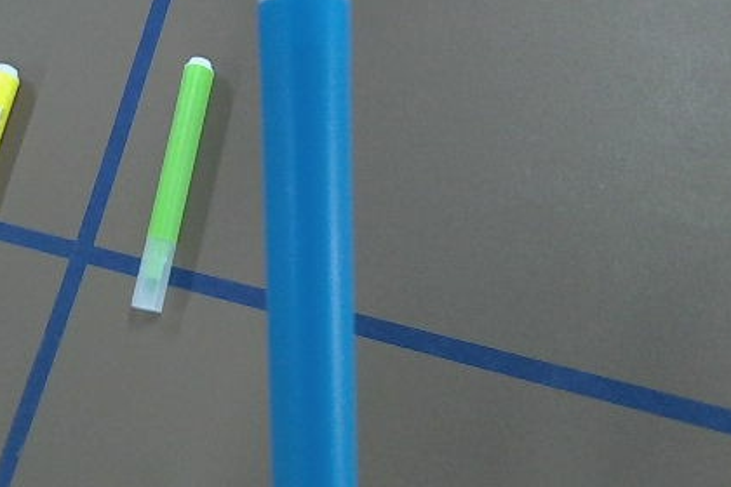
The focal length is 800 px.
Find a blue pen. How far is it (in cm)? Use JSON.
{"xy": [303, 2], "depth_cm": 11.7}
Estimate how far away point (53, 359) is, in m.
0.400
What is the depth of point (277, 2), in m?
0.118
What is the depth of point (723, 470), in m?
0.325
